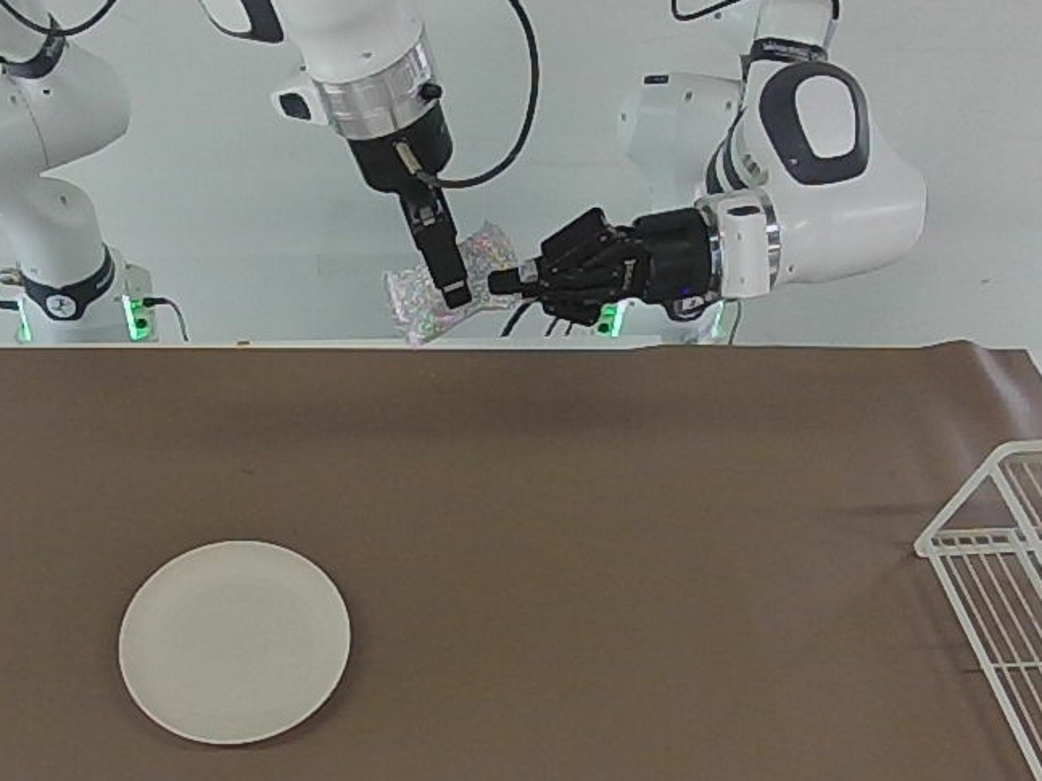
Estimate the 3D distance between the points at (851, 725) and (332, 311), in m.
1.35
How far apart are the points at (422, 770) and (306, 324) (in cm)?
131.1
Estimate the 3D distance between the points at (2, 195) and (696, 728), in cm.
94.6
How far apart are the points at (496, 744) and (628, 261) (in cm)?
45.3
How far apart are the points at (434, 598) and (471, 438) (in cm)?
22.8
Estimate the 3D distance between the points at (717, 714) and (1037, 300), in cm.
164.9
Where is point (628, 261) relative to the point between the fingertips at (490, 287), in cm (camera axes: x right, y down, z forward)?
11.2, -1.6, -2.2
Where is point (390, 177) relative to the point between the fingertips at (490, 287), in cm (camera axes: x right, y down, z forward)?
-8.6, -5.6, -10.2
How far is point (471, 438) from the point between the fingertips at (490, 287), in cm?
33.9
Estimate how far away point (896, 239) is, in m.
0.80
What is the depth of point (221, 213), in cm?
181.3
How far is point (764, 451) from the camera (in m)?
1.16
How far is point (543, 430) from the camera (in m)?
1.18
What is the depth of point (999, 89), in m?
1.68
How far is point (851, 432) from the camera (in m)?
1.18
